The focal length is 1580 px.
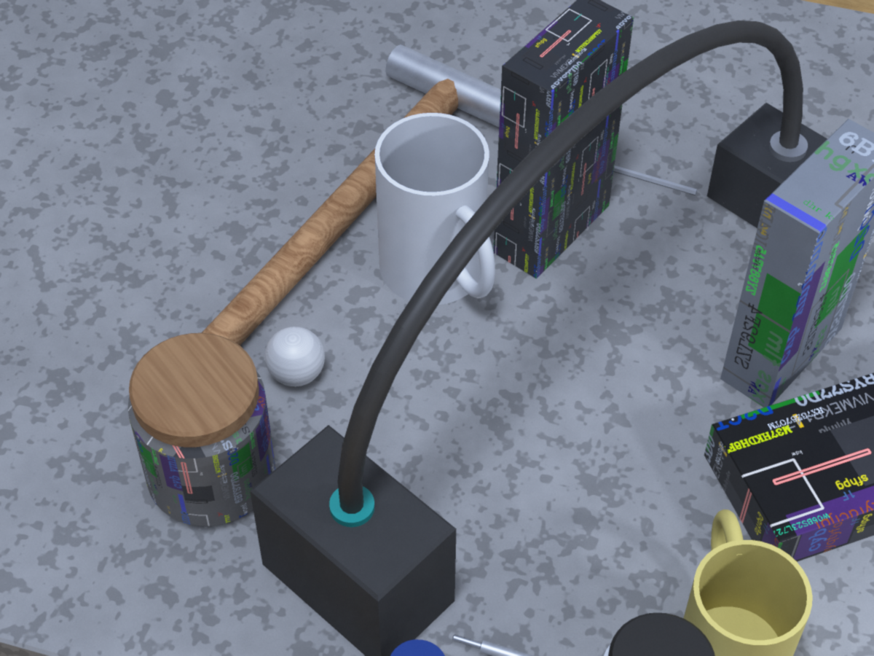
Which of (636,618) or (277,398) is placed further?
(277,398)

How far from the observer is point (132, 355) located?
107.6 cm

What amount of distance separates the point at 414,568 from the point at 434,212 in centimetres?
25.7

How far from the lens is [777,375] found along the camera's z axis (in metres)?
1.02

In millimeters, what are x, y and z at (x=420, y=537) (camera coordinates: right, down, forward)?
(-9, 118, 886)

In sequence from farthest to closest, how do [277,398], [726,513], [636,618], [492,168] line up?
1. [492,168]
2. [277,398]
3. [726,513]
4. [636,618]

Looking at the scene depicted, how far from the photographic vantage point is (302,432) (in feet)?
3.40

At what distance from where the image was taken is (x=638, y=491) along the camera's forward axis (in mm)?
1010

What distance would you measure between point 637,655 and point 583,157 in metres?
0.37

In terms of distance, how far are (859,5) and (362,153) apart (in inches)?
66.95

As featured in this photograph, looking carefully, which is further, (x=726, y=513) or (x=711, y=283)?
(x=711, y=283)

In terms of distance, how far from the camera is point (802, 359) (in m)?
1.05

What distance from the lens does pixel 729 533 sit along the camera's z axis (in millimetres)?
912

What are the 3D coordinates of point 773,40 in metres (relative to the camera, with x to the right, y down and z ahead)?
(0.216, -0.184, 1.013)

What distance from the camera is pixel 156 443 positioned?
92.9cm

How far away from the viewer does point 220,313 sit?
1071mm

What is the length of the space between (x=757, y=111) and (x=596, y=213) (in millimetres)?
137
